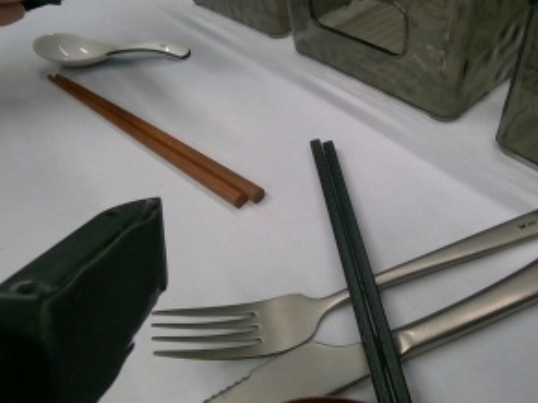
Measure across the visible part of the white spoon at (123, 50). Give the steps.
Real span ≈ 13.7 cm
Opposite edges: (34, 50), (189, 50)
Span in the image = 189 - 34 = 155 px
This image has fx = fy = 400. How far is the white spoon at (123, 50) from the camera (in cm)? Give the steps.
Distance = focal length · real span / span in the image = 400 · 13.7 / 155 = 35.4 cm
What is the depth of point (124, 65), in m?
0.345
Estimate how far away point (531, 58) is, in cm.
17.3
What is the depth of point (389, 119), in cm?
24.4
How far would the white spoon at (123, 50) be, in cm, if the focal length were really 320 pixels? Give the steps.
Distance = focal length · real span / span in the image = 320 · 13.7 / 155 = 28.3 cm
